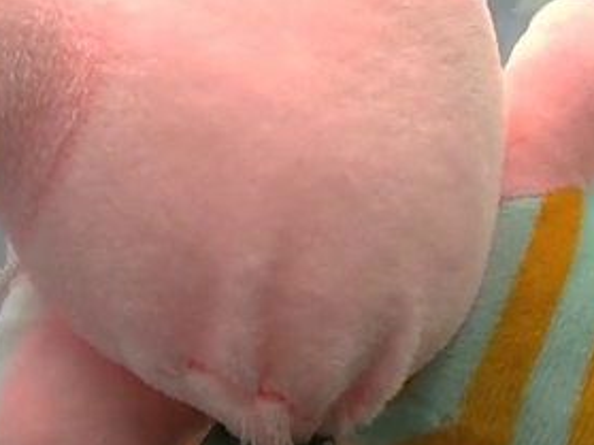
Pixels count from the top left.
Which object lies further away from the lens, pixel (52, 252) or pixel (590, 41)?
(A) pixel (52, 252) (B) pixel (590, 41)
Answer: (B)
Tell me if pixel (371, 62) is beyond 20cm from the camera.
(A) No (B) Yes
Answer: (A)
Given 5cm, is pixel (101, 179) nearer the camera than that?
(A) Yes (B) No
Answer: (B)
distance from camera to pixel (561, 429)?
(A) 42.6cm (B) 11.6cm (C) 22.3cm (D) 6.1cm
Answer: (B)
